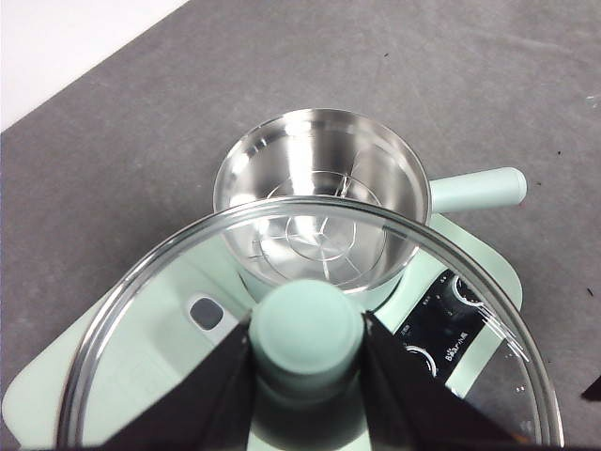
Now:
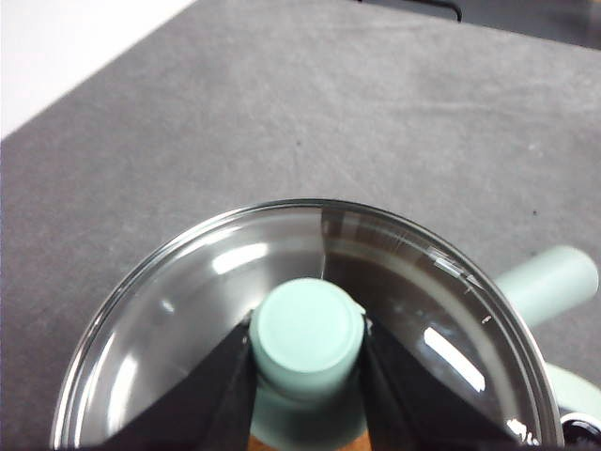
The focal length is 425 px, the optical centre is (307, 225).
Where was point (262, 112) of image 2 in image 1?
[365, 21]
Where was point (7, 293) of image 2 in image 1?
[169, 124]
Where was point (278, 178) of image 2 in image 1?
[360, 82]
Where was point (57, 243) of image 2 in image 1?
[202, 98]
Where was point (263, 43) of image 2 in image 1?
out of view
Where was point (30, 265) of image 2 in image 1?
[184, 109]
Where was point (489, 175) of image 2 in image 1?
[537, 113]
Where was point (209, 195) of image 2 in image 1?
[306, 85]
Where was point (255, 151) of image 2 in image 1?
[350, 55]
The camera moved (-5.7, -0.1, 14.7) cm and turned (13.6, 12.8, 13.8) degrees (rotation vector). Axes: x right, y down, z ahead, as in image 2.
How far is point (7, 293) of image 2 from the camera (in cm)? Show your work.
Same point in image 1: (169, 124)
Lens distortion: small
Without the rotation = (169, 124) rotated by (-13.6, -12.8, -13.8) degrees = (48, 272)
Disparity in x = 48 - 7 = 41 px
Pixels from centre = 48 - 307 = -259 px
Depth = (focal length · move right - pixels from centre · move ahead) / disparity = (425 · (-5.7) - (-259) · 14.7) / 41 = (-2422.5 - (-3807.3)) / 41 = 1384.8 / 41 = 33.8 cm
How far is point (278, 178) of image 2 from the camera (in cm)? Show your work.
Same point in image 1: (360, 82)
Lens distortion: small
Without the rotation = (360, 82) rotated by (-13.6, -12.8, -13.8) degrees = (243, 190)
Disparity in x = 243 - 278 = -35 px
Pixels from centre = 243 - 307 = -64 px
Depth = (focal length · move right - pixels from centre · move ahead) / disparity = (425 · (-5.7) - (-64) · 14.7) / (-35) = (-2422.5 - (-940.8)) / (-35) = -1481.7 / (-35) = 42.3 cm
